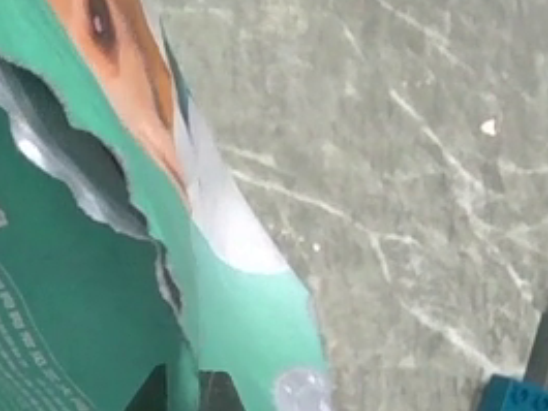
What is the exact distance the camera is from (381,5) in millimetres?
530

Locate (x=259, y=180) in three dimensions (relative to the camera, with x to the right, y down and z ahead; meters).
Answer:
(-0.009, -0.013, 0.492)

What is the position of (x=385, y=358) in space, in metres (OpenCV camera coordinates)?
(0.063, 0.088, 0.512)

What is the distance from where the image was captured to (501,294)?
545 millimetres

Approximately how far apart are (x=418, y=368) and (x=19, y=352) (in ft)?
1.224

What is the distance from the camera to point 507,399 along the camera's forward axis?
1.664ft

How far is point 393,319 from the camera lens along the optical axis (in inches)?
20.34

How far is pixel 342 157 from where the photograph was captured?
513mm

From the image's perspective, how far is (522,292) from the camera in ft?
1.810

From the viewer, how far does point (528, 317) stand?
1.811ft

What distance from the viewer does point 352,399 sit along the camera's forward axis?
0.502 m

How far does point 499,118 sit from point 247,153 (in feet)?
0.543

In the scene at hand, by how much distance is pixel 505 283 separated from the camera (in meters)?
0.548

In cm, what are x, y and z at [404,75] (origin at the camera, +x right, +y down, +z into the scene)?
(7.5, -7.5, 53.2)
